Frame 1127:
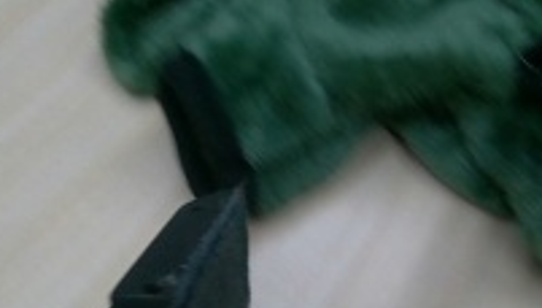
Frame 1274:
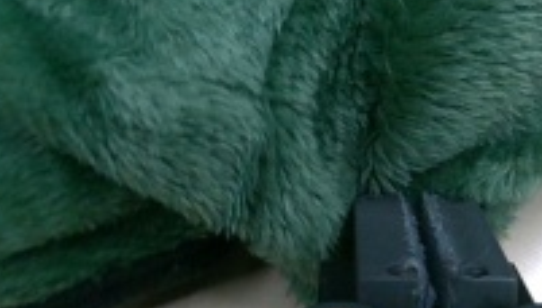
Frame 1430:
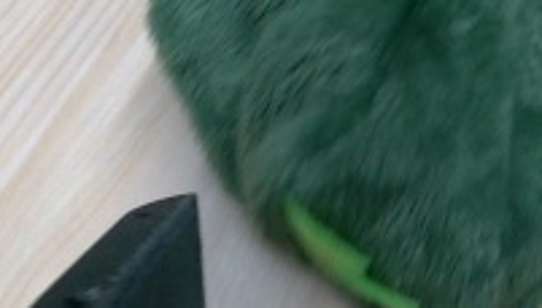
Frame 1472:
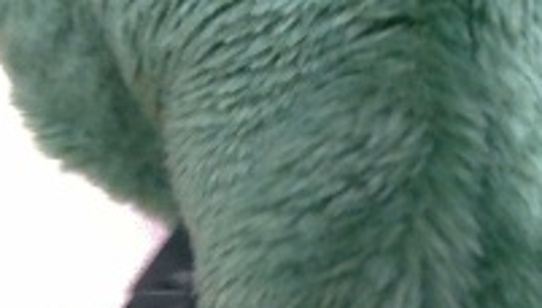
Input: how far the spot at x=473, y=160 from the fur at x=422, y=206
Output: 8 mm
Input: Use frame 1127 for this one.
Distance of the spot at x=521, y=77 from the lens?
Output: 168 mm
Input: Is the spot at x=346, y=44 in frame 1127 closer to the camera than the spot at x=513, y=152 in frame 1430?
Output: no
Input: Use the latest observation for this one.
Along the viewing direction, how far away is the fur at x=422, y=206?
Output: 64 mm
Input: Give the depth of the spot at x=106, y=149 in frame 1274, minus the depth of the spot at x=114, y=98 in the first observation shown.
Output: -142 mm
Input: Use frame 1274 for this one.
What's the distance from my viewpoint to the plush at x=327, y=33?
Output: 86 mm
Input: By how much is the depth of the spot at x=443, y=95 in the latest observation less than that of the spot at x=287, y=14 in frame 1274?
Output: 33 mm
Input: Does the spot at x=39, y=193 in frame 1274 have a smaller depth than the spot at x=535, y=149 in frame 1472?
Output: no
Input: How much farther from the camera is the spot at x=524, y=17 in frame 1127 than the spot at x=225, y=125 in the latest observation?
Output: 109 mm
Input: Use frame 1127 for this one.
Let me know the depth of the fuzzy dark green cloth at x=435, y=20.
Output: 185 mm
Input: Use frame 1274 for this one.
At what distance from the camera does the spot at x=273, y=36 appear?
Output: 100 mm
